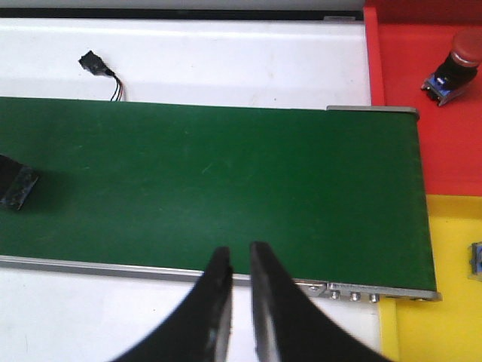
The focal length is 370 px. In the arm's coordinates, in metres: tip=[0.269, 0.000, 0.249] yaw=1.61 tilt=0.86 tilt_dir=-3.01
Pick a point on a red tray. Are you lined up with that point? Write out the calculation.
Red tray: pixel (410, 33)
Where the gripper would land, going straight down: (245, 273)
Error right in the picture: about 0.181 m
Error up in the picture: about 0.317 m
Picture right, in the arm's axes = (cos(yaw), sin(yaw)) = (cos(1.61), sin(1.61)) = (-0.039, 0.999)
Picture up, in the arm's axes = (-sin(yaw), cos(yaw)) = (-0.999, -0.039)
Move = error right * picture right + error up * picture up = 0.181 * (-0.039, 0.999) + 0.317 * (-0.999, -0.039) = (-0.324, 0.168) m
New position = tip + move = (0.269, 0.000) + (-0.324, 0.168) = (-0.055, 0.168) m
Length of the move = sqrt((-0.324)^2 + 0.168^2) = 0.365 m
Lined up (within 0.02 m)? 0.365 >= 0.02, so no
